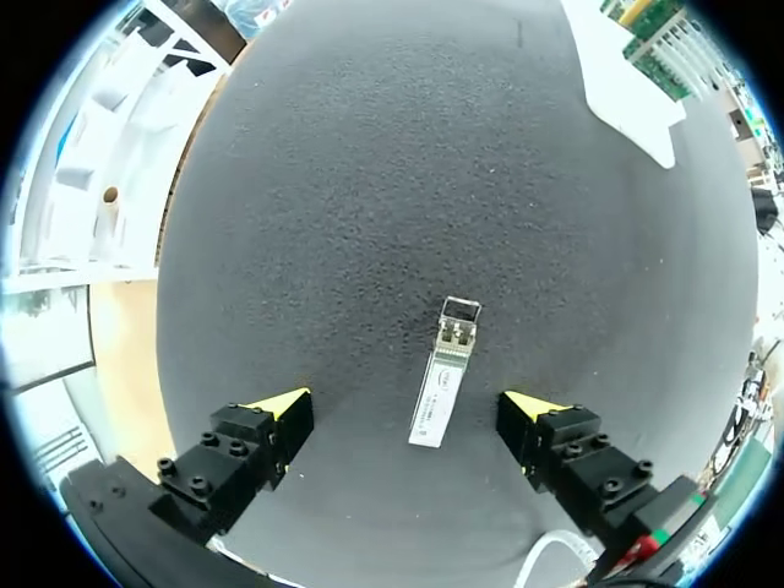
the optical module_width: 0.6 inches
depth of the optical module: 3.8 inches
